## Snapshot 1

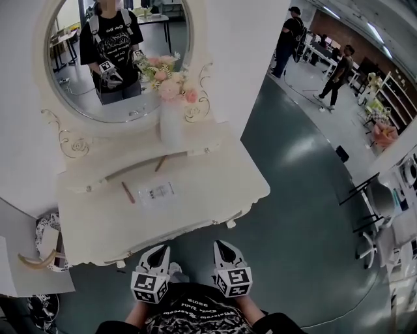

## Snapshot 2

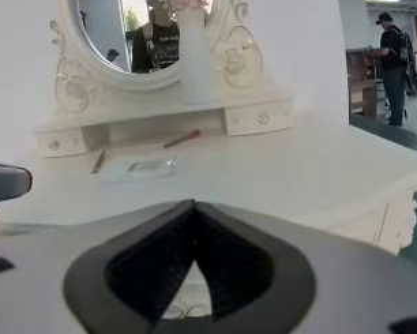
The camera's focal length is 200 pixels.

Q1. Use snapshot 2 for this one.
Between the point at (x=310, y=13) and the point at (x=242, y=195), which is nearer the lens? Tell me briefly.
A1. The nearer one is the point at (x=242, y=195).

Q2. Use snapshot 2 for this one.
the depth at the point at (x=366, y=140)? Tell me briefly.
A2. I'd estimate 35 cm.

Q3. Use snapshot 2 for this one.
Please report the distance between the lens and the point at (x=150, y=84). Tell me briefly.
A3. That's 53 cm.

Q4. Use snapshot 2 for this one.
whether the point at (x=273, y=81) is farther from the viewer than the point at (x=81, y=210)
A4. yes

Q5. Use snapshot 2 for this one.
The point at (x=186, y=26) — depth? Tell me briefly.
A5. Roughly 40 cm.

